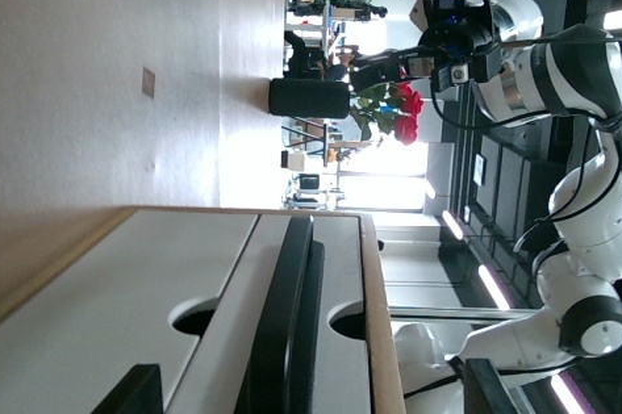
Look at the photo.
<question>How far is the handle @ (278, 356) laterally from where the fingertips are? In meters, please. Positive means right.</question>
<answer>-0.015</answer>
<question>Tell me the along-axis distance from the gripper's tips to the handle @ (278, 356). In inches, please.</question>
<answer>0.8</answer>
